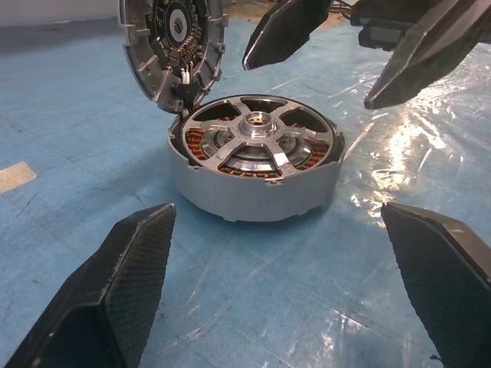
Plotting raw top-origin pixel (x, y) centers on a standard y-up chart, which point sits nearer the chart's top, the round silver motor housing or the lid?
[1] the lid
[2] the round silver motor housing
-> [2] the round silver motor housing
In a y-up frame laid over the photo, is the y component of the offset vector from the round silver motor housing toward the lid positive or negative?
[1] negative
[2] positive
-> [2] positive
